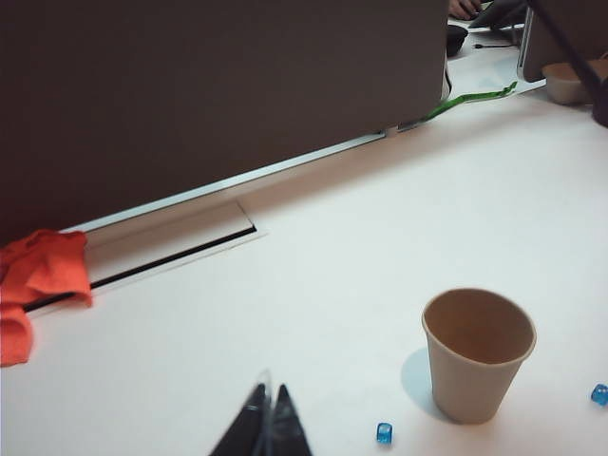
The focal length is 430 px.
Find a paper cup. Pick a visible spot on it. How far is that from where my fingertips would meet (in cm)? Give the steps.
Where the fingertips would meet: pixel (270, 401), depth: about 9.5 cm
Paper cup: pixel (480, 336), depth: about 35.6 cm
Forward = object depth - fingertip depth = 35.6 - 9.5 = 26.1 cm
Right of the fingertips: about 14.7 cm
Down from the fingertips: about 5.1 cm
Distance = sqrt(forward^2 + right^2 + down^2) = sqrt(26.1^2 + 14.7^2 + 5.1^2) = 30.4 cm
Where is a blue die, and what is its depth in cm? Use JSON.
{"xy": [385, 429], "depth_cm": 33.9}
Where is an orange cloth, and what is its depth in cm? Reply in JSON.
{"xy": [43, 263], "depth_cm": 53.7}
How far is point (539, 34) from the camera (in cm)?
80.6
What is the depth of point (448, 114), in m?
0.841
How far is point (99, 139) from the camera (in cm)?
55.6
